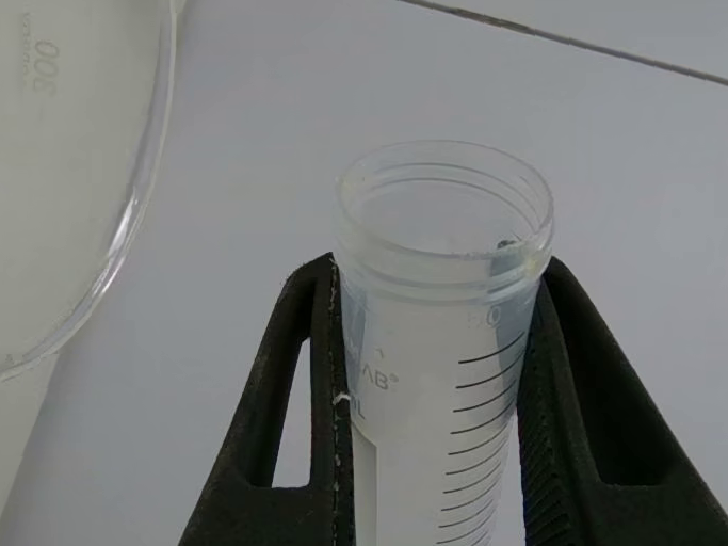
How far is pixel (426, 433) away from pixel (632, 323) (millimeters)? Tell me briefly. The distance is about 254 millimeters.
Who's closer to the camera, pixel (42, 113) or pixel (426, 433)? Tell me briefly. It looks like pixel (426, 433) is nearer.
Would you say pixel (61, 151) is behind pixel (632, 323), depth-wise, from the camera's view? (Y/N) N
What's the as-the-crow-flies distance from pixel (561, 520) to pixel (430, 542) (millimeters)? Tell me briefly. Somewhere around 78 millimeters.
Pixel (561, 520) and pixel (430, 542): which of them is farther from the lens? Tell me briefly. It's pixel (430, 542).
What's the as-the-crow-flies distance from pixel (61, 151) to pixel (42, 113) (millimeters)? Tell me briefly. Best guess: 26 millimeters.
